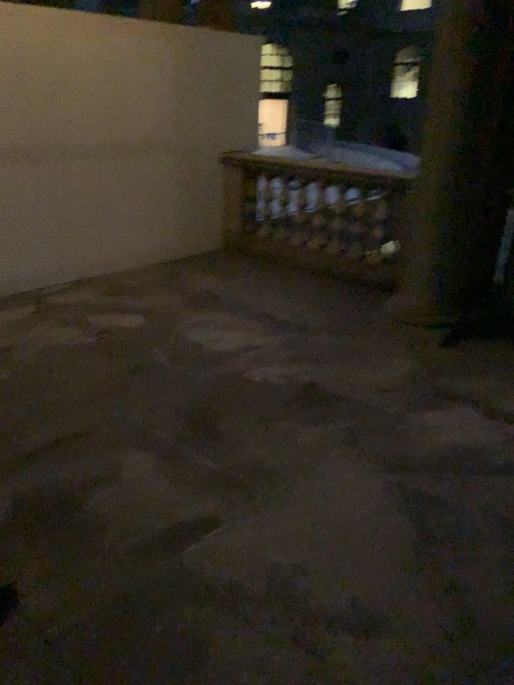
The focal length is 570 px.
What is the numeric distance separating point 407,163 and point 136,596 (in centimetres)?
313

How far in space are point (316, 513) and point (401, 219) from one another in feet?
7.72

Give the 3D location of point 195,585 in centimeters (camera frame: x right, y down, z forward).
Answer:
(-21, 86, 194)

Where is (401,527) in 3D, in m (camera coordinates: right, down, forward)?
(0.58, 0.76, 2.26)

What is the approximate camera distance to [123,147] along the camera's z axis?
4.92m

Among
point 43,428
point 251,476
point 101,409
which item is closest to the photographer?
point 251,476

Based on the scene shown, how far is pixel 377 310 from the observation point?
174 inches

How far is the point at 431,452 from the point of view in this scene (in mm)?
2732

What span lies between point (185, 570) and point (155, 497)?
0.42 metres

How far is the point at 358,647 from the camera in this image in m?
1.75

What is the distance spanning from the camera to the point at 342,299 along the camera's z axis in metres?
4.63

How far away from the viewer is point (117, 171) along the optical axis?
4.96 meters

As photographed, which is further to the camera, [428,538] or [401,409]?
[401,409]

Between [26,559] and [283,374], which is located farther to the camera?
[283,374]

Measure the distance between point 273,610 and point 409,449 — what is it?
1.19m

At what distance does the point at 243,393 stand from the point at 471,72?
2.37 meters

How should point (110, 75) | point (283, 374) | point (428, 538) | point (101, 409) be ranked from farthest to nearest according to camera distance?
point (110, 75)
point (283, 374)
point (101, 409)
point (428, 538)

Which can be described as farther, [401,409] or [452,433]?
[401,409]

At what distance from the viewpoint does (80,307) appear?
441 cm

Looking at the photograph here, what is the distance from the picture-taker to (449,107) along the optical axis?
357cm

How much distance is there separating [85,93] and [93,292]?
160 centimetres

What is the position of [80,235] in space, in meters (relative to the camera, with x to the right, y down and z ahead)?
(-1.52, -0.86, 4.90)

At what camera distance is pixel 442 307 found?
13.5 ft
